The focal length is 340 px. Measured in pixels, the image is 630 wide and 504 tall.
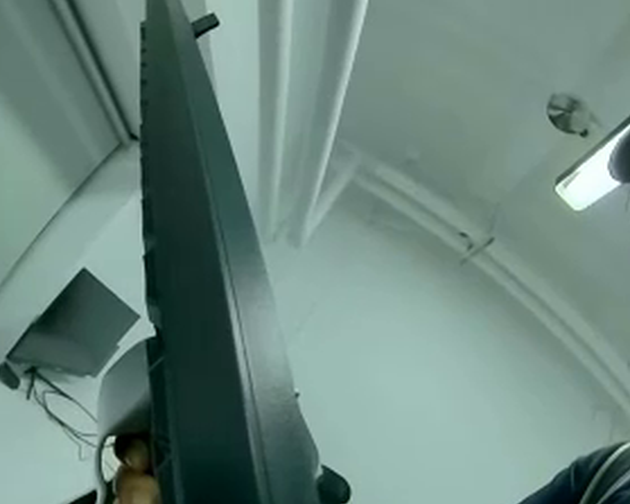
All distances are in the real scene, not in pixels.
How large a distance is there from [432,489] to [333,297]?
1575 millimetres

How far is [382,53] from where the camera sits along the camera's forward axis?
209.8 centimetres

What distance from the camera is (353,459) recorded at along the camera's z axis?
2.062m

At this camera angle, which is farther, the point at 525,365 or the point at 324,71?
the point at 525,365

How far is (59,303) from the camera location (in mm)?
850

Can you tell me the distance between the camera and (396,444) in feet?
7.140

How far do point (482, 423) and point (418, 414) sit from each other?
1.872 ft

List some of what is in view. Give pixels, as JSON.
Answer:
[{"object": "keyboard", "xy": [213, 430]}]

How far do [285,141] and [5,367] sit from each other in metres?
1.508

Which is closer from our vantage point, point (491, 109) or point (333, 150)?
point (491, 109)

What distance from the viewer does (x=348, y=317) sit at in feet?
8.063

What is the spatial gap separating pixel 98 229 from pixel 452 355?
2486 millimetres

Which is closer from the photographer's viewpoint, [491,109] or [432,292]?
[491,109]

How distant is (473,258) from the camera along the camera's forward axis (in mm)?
2673

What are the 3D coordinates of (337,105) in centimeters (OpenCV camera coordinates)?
(9.5, -53.3, 129.0)

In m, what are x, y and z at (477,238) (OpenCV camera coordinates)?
(1.183, -0.131, 2.577)

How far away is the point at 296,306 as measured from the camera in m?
2.396

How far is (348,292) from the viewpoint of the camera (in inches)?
99.88
